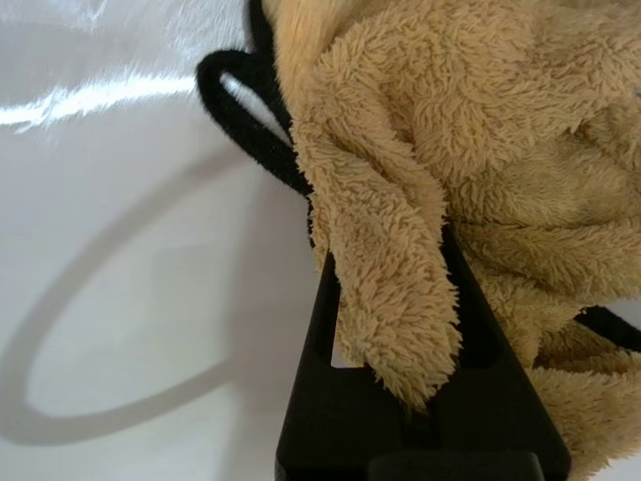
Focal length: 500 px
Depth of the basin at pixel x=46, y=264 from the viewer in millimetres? approximately 148 millimetres
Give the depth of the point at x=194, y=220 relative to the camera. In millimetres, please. approximately 157 millimetres
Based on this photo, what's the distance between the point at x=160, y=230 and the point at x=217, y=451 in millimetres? approximately 73 millimetres
